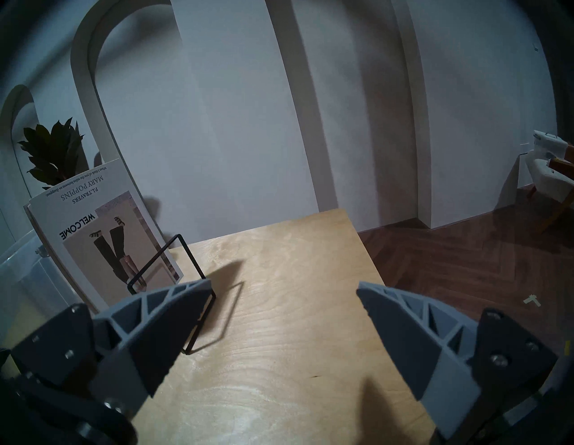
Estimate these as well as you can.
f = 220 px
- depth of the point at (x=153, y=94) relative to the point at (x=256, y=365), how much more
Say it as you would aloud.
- One thousand thirty-five millimetres.
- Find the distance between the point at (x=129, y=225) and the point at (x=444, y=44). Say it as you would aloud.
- One thousand seven hundred forty-seven millimetres.
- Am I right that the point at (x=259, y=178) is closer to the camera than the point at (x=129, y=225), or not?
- No.
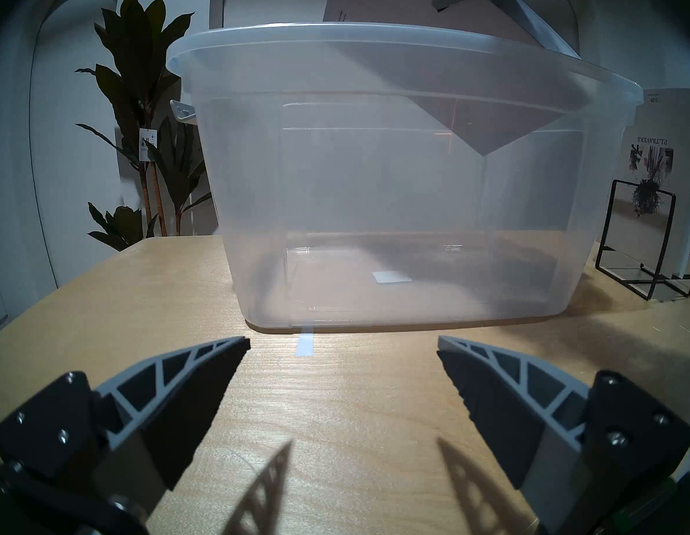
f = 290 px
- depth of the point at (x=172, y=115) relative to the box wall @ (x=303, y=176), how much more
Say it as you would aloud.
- Nine hundred thirty-two millimetres.
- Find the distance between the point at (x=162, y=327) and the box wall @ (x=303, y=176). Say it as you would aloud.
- Two hundred two millimetres.
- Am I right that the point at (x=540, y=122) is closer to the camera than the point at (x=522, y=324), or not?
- Yes.
